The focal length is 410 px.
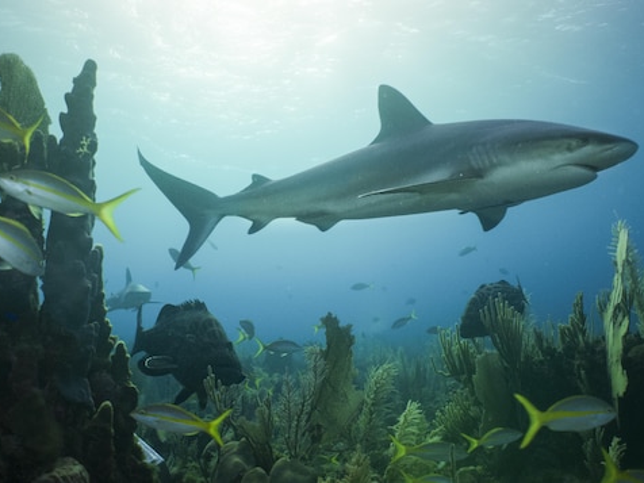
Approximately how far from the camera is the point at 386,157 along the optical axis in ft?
15.5

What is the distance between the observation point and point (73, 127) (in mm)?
5035

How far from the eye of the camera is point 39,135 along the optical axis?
4627 millimetres

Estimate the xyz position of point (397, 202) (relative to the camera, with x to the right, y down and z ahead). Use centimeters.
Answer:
(79, -41, 425)

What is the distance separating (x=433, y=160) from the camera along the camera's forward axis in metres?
4.20

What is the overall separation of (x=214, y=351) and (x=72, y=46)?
2914cm

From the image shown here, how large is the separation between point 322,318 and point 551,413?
3.20 m

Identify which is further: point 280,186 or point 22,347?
point 280,186

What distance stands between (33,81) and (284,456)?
5417 millimetres

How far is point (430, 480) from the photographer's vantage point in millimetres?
3853

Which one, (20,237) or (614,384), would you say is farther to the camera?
(614,384)

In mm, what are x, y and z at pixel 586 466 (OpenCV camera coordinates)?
(2934, 2483, 4413)

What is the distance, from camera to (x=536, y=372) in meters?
5.63

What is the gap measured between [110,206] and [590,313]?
7552mm

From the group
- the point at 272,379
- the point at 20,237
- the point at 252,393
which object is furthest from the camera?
the point at 272,379

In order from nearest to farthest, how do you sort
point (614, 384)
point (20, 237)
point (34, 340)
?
point (20, 237), point (34, 340), point (614, 384)

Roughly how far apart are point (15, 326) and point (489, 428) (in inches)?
212

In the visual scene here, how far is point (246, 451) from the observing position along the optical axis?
172 inches

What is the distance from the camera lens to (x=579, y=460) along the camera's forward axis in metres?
4.73

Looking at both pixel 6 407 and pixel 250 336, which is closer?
pixel 6 407

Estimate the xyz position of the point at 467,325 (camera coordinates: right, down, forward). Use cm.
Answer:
(283, 162, 784)

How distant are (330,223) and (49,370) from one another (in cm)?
306

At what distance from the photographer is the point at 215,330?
17.8 ft
